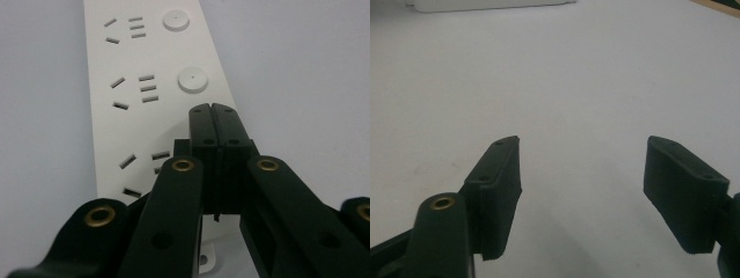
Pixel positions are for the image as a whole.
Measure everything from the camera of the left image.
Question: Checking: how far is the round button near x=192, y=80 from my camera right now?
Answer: Around 12.3 centimetres

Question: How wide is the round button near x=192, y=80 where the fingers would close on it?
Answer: Around 1.5 centimetres

